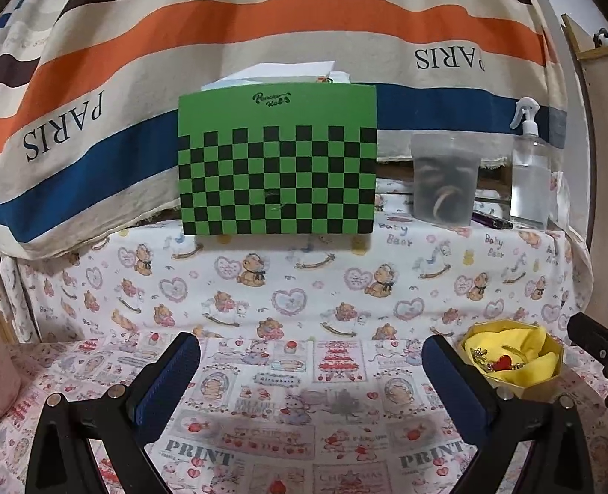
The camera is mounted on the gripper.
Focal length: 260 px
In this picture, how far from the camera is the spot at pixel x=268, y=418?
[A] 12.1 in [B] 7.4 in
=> [B]
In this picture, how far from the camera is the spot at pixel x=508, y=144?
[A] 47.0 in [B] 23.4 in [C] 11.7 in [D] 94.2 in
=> [C]
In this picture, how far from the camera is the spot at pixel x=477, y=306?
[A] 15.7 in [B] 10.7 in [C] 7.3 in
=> [B]
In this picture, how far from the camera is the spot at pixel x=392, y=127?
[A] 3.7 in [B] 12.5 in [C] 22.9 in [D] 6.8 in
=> [B]
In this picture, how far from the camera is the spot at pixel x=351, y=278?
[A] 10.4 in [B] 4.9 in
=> [A]
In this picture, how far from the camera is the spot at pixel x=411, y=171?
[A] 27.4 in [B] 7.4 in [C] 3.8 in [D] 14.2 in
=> [D]
